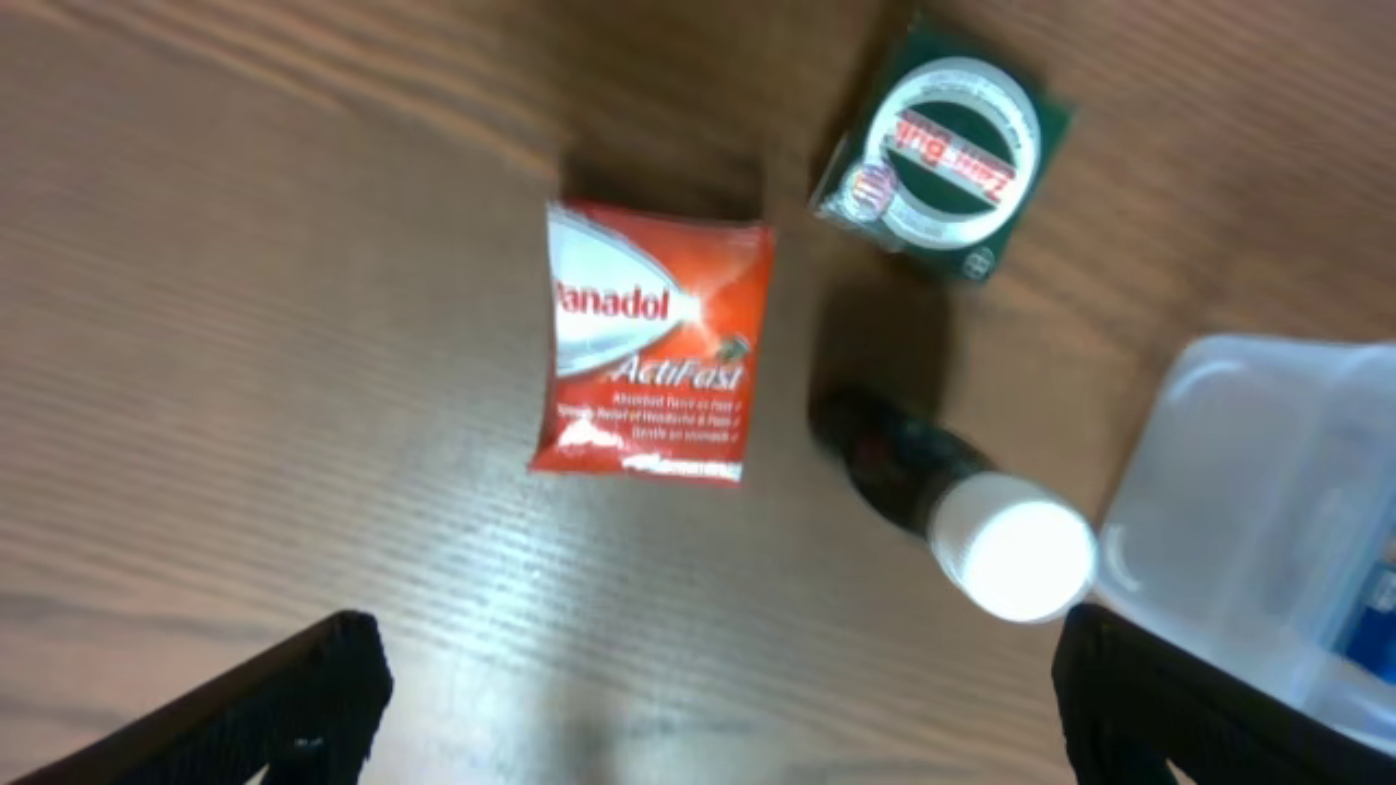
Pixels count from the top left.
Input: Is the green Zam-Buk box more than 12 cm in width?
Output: no
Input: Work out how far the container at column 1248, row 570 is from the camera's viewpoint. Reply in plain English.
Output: Estimated at 21.1 cm.
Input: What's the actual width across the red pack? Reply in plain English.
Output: Probably around 6.2 cm.
